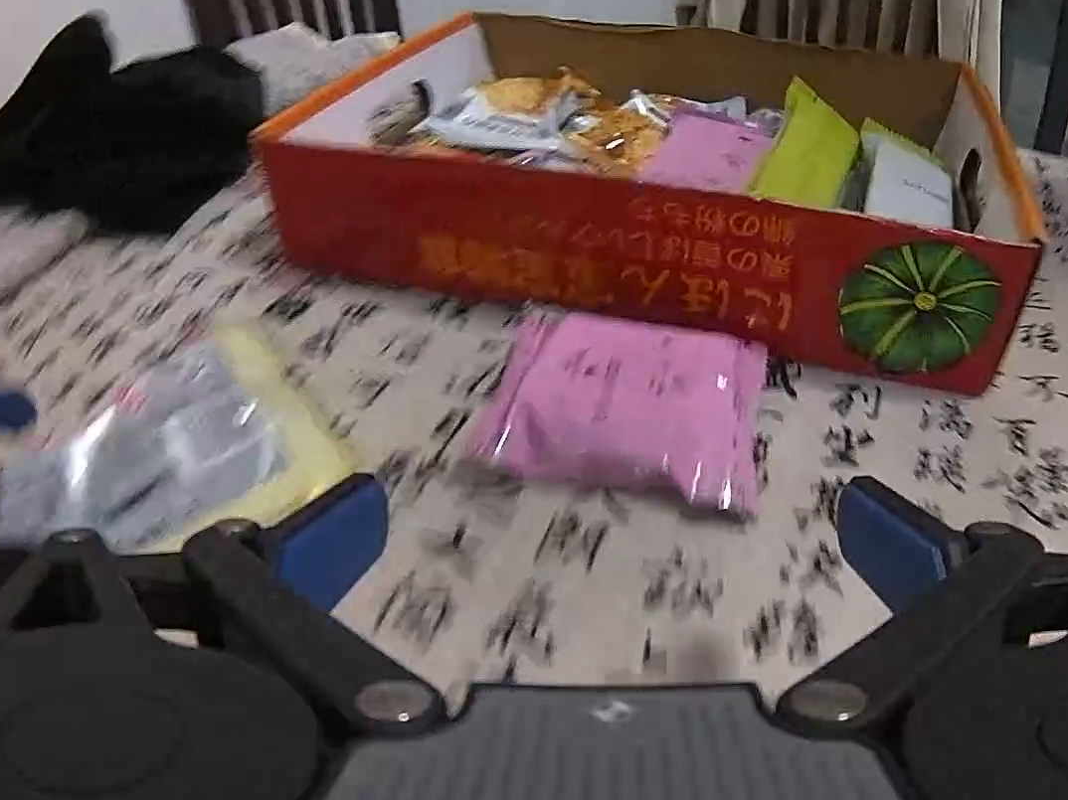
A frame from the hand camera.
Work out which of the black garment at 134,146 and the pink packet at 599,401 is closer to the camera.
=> the pink packet
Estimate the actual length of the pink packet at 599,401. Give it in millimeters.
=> 86 mm
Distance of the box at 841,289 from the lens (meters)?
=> 0.245 m
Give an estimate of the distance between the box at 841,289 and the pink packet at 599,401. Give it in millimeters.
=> 91 mm
